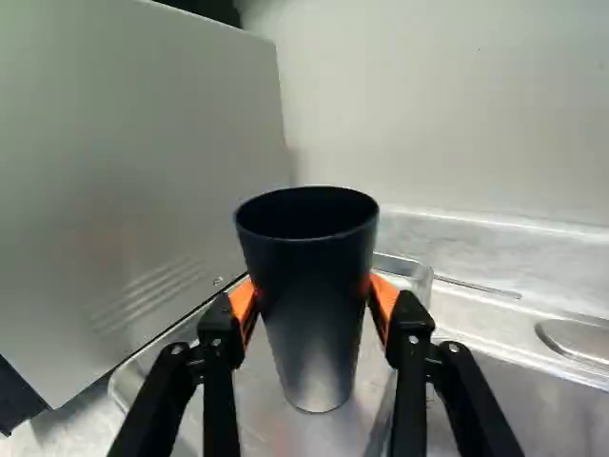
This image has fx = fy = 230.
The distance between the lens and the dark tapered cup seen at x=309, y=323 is 12.2 centimeters.
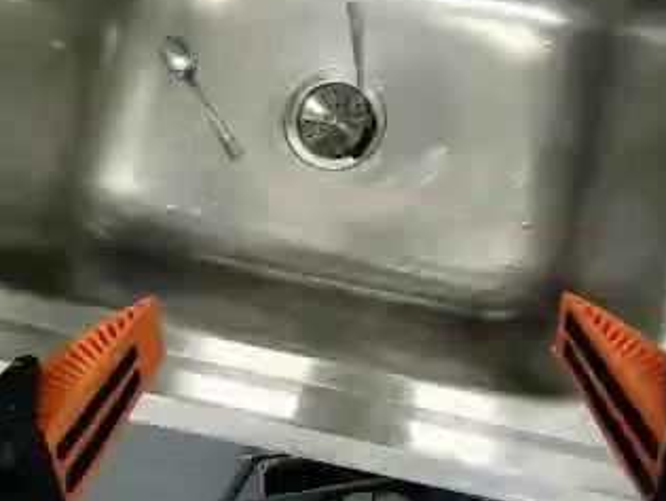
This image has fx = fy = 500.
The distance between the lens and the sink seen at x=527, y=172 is 52.1 centimeters.
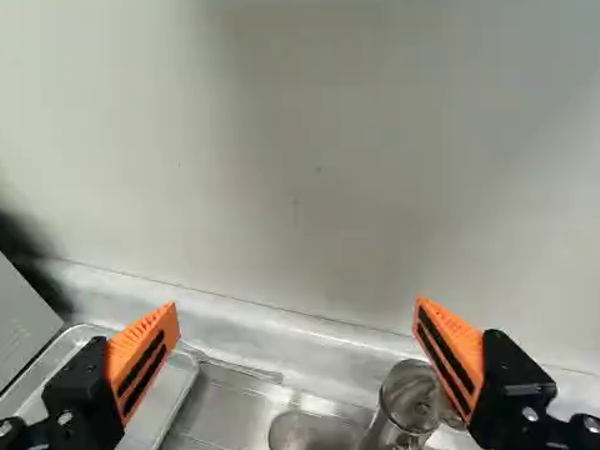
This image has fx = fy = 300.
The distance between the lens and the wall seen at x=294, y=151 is 24.8 centimeters.
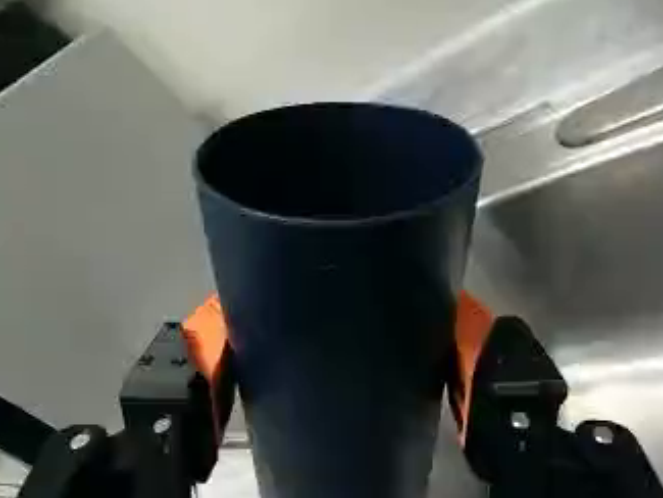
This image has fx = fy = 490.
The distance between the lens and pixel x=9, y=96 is 41.7 centimeters.
